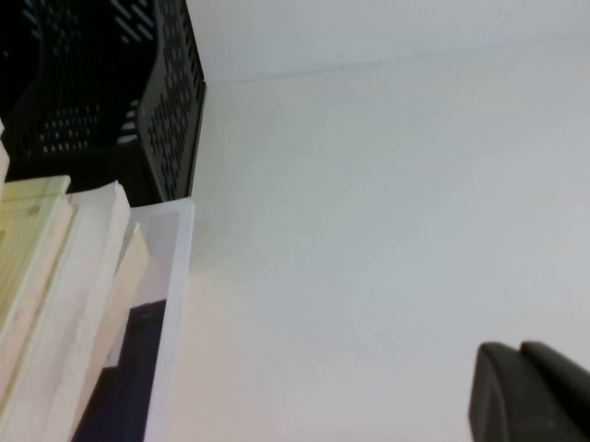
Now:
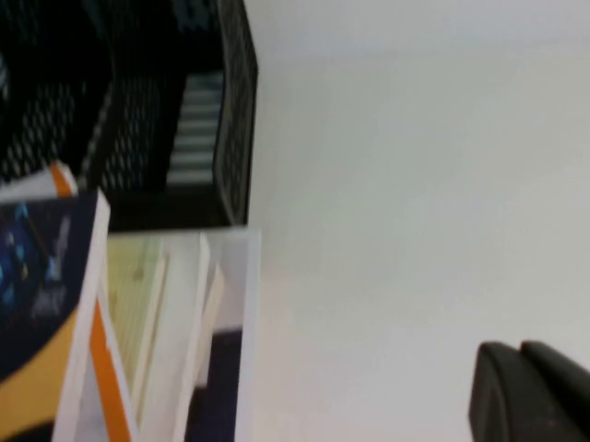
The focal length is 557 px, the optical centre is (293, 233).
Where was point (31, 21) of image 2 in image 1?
out of view
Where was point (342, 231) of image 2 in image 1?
[292, 220]
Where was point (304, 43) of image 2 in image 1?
[252, 63]
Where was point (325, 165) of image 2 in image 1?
[274, 164]
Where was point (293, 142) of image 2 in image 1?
[240, 146]
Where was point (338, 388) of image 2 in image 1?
[288, 375]
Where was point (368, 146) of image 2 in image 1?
[319, 146]
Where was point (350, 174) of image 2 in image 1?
[301, 170]
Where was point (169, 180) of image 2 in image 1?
hidden
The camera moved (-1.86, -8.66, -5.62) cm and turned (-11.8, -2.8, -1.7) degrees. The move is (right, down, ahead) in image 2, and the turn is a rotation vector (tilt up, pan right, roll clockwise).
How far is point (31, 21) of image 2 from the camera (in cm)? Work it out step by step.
In image 1: out of view, so can't triangulate
Depth by eye ≈ 47.7 cm
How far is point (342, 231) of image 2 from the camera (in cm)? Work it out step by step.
In image 1: (292, 220)
Lens distortion: small
Without the rotation = (292, 220) rotated by (11.8, 2.8, 1.7) degrees = (322, 103)
Parallax in y = 103 - 231 = -128 px
Pixels from centre = 103 - 233 = -130 px
Depth = (focal length · move down - pixels from centre · move ahead) / parallax = (557 · (-8.66) - (-130) · (-5.62)) / (-128) = (-4823.62 - 730.6) / (-128) = -5554.22 / (-128) = 43.4 cm
